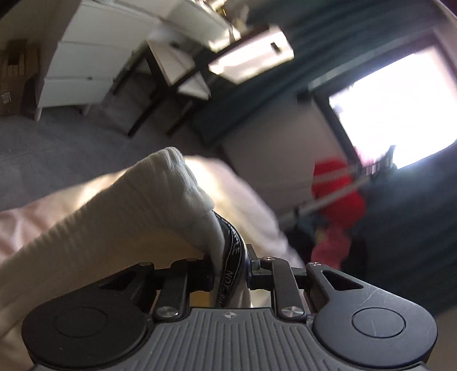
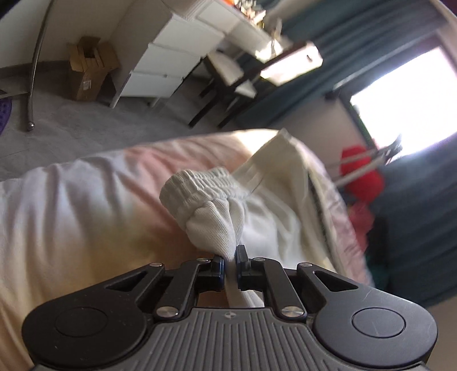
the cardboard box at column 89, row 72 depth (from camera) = 69.2cm.
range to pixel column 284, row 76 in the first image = 121.8cm.
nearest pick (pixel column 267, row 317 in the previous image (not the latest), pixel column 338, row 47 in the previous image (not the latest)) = Pixel column 267, row 317 in the previous image (not the latest).
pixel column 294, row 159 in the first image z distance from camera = 146.5cm.
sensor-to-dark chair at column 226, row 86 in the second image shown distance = 113.6cm.
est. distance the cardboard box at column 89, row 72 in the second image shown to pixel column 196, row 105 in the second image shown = 95.3cm.
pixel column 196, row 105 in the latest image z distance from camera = 154.8cm.
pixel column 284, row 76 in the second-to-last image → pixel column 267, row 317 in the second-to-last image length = 147.5cm.
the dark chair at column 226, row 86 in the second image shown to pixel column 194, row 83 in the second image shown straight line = 69.2cm.
